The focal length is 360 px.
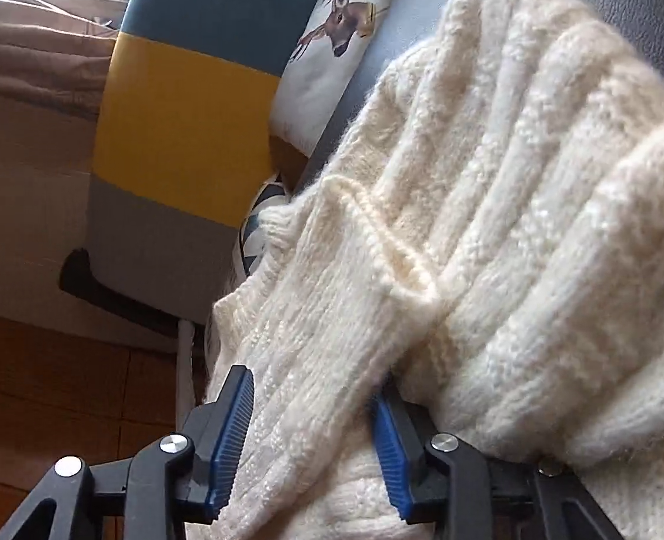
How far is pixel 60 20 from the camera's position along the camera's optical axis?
56.1 centimetres

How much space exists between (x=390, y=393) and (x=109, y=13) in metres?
1.116

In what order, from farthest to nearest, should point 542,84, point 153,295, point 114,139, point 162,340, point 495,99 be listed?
1. point 162,340
2. point 153,295
3. point 114,139
4. point 495,99
5. point 542,84

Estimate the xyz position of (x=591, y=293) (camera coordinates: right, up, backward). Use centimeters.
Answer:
(5.7, -0.5, -6.5)

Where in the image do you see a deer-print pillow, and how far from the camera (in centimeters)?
(346, 43), 47.3 centimeters

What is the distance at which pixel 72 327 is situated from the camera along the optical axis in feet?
4.254

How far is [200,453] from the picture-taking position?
0.243 ft

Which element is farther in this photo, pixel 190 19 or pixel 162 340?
pixel 162 340

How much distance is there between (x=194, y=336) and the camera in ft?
3.381

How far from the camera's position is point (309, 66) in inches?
20.96

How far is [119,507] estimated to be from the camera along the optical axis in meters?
0.058

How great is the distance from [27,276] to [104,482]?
5.080 ft

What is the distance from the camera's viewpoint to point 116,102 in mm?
676

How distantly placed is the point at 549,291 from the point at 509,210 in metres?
0.027

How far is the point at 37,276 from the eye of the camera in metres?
1.098

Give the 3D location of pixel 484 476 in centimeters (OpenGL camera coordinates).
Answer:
(3.5, -4.6, -6.7)

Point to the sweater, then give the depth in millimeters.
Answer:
(521, 196), 89 millimeters

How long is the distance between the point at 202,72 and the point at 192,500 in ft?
2.617

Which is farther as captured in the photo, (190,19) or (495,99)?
(190,19)
